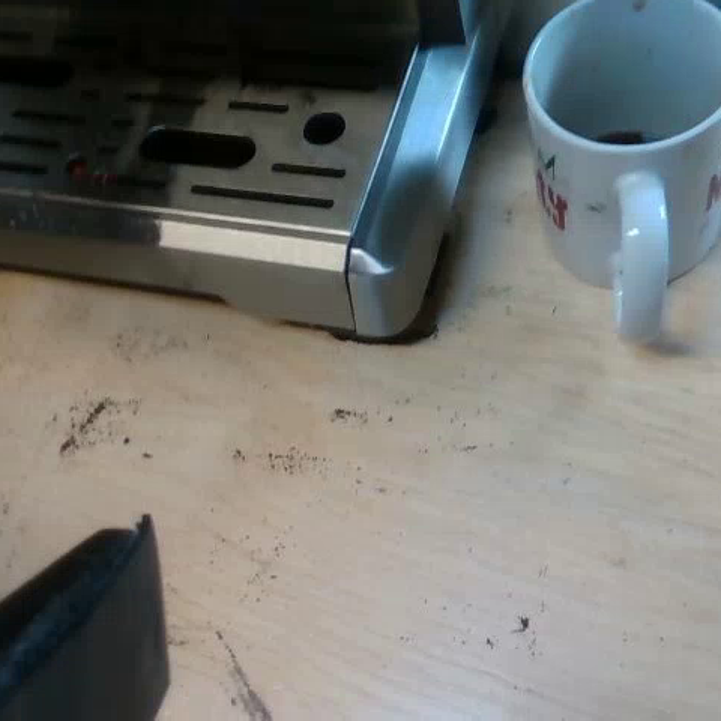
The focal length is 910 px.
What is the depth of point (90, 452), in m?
0.422
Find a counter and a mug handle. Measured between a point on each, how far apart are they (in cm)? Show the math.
Counter: at (445, 496), depth ~ 38.5 cm
Mug handle: at (640, 263), depth ~ 33.2 cm
Difference in the image plane ~ 11.5 cm
Depth difference = 38.5 - 33.2 = 5.3 cm
Straight-line distance = sqrt(difference in the image plane**2 + depth difference**2) = sqrt(11.5**2 + 5.3**2) = 12.7 cm
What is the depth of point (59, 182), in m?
0.424
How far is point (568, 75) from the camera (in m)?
0.386
